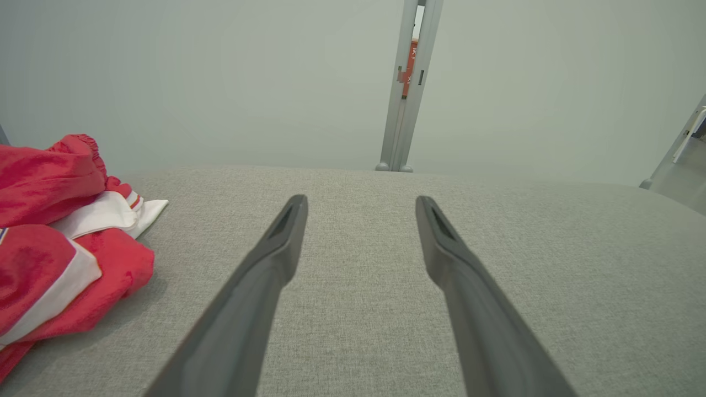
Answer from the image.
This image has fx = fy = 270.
Using depth, how far is the point at (265, 314) from the point at (611, 343)?
=> Around 29.9 cm
Which is closest to the camera between the point at (265, 314) and the point at (301, 305)?
=> The point at (265, 314)
Okay, the point at (611, 343) versus the point at (582, 224): which one's closer to the camera?
=> The point at (611, 343)
